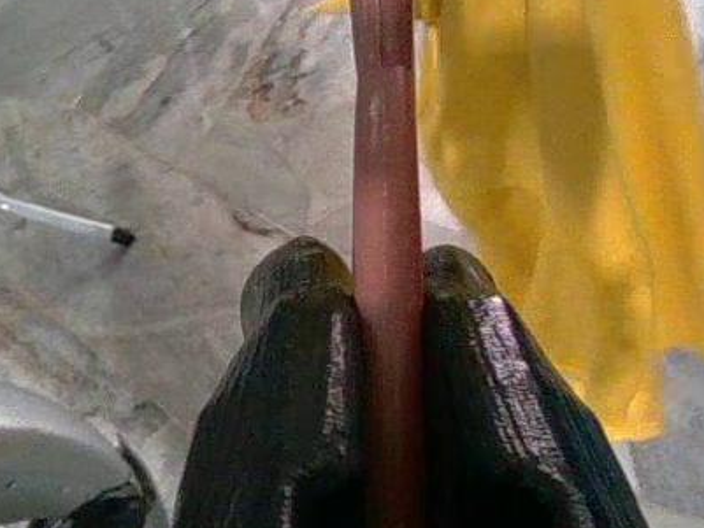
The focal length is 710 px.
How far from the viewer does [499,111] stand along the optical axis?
0.21 m

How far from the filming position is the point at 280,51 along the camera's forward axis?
128.2 cm

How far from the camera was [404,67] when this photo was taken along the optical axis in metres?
0.09

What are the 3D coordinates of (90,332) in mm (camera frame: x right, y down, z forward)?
(-375, 98, 1011)

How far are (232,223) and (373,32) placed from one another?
100.1 cm

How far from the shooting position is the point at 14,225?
3.809 ft

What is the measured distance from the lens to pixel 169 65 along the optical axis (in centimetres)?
131.8

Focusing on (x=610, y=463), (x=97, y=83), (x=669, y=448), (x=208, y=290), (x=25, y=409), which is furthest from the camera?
(x=97, y=83)

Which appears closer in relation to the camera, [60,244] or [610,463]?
[610,463]

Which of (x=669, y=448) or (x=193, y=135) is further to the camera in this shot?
(x=193, y=135)

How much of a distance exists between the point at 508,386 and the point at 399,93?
0.04 meters

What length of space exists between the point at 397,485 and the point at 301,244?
44 mm

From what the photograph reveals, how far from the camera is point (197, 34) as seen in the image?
1358 millimetres

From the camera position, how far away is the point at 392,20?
89 millimetres

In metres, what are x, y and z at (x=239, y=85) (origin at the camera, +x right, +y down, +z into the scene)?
(-0.198, -0.317, 1.249)

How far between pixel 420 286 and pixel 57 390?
0.99 meters

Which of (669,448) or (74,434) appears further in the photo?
(669,448)

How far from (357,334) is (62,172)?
4.104 ft

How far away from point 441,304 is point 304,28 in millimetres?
1309

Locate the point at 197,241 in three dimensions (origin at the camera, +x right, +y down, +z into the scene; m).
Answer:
(-0.232, -0.035, 1.066)

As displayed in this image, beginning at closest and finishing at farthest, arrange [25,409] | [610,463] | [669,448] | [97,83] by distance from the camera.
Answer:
[610,463] < [25,409] < [669,448] < [97,83]

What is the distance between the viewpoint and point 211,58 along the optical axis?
1.31 meters

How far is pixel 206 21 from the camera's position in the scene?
1374mm
